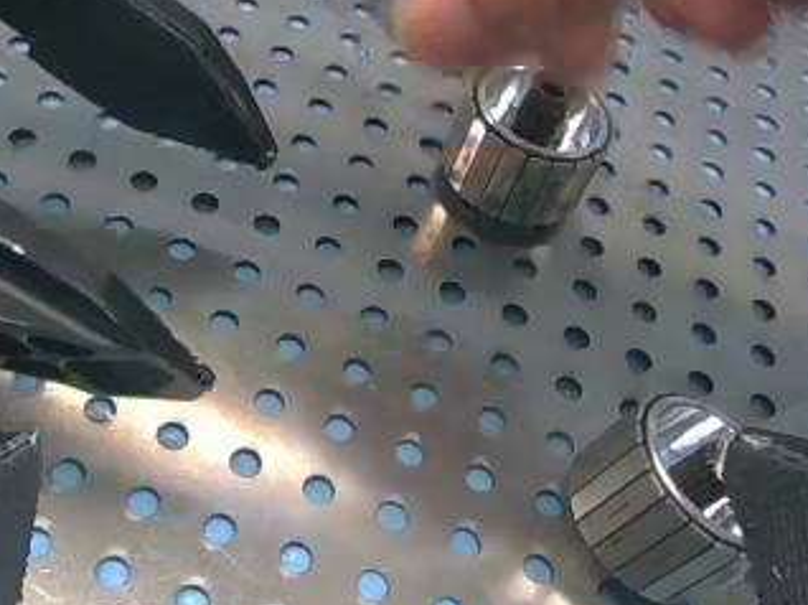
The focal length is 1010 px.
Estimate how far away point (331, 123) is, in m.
0.261
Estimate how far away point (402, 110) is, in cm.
27.1
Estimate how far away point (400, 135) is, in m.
0.264
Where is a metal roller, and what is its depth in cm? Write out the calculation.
Position in the image: (654, 517)
Edge pixels: (648, 400), (658, 601)
Apparent size = √((658 - 648)² + (601 - 400)²) = 201 px
Physical size ≈ 3.8 cm
Distance from the camera = focal length · physical size / apparent size = 1010 · 3.8 / 201 = 19.1 cm
